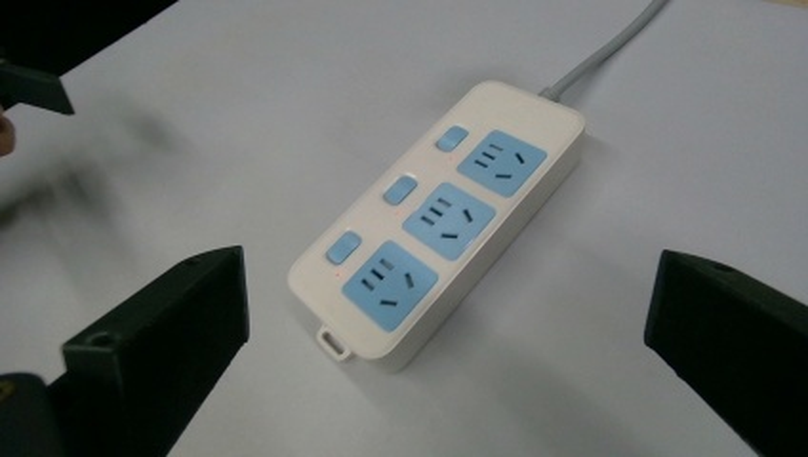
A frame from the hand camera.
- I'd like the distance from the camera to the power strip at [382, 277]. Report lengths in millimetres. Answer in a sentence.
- The power strip at [382, 277] appears at a camera distance of 193mm.
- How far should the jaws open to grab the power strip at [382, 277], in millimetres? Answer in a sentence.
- To grasp the power strip at [382, 277], the gripper must open about 74mm.
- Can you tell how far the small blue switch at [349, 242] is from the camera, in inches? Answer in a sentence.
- The small blue switch at [349, 242] lies at roughly 8.2in from the camera.
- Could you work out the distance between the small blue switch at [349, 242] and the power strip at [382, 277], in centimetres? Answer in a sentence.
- The small blue switch at [349, 242] and the power strip at [382, 277] sit about 2.7cm from each other.
